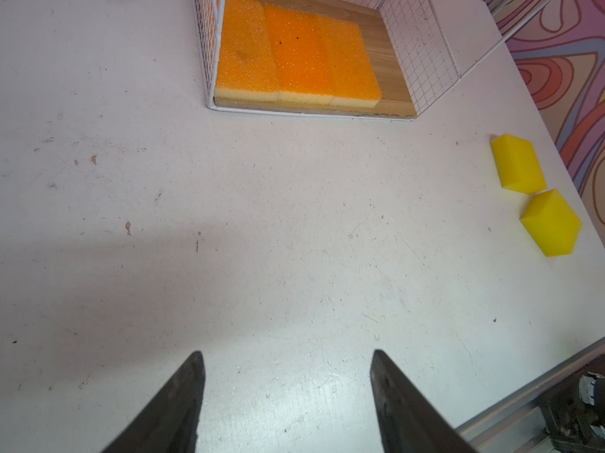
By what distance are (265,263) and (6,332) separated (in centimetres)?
18.6

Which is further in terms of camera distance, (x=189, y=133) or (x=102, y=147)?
(x=189, y=133)

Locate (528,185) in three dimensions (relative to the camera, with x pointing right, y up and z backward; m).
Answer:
(0.366, 0.063, -0.437)

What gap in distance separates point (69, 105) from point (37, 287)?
14.7cm

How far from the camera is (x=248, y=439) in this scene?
0.656ft

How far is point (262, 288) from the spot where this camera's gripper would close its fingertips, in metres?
0.14

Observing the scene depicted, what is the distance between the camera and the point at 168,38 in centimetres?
26.6

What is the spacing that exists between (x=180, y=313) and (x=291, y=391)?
11.4 cm

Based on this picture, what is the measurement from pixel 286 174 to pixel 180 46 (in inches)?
6.96

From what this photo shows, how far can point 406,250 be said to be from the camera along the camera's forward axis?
1.048ft

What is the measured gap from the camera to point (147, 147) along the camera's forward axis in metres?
0.23

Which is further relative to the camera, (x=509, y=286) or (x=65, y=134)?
(x=509, y=286)

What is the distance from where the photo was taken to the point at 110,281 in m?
0.19

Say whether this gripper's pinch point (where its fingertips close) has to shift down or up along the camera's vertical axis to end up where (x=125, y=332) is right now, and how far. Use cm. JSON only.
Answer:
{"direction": "down", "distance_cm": 2.6}

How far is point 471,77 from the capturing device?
1.667ft

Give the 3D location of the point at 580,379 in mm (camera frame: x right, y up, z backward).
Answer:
(360, -187, -356)

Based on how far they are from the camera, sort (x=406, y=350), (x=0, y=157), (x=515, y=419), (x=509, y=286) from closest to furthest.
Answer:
(x=0, y=157), (x=406, y=350), (x=515, y=419), (x=509, y=286)

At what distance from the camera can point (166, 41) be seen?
0.26 meters

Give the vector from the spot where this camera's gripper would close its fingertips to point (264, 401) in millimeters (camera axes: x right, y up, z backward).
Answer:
(-26, -87, -117)

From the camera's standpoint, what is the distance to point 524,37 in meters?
0.64

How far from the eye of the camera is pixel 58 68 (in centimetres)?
21.4

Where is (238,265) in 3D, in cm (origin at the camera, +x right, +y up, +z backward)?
(-6.0, -3.4, -23.2)

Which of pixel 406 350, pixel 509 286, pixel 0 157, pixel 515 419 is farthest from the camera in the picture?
pixel 509 286

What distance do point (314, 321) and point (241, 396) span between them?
0.09m

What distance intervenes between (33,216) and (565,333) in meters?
0.65

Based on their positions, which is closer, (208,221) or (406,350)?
(208,221)

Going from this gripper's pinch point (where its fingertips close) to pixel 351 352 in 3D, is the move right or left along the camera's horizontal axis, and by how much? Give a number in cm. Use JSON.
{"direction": "right", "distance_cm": 5.4}
